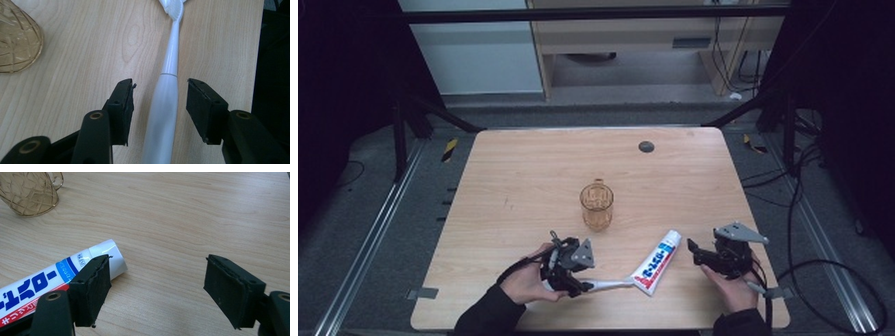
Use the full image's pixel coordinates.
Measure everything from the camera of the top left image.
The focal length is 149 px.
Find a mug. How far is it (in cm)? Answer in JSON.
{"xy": [17, 41], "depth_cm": 13.4}
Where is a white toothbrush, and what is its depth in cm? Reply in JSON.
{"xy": [166, 89], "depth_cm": 12.8}
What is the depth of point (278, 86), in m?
0.155
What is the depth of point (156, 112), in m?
0.124
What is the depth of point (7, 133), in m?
0.147
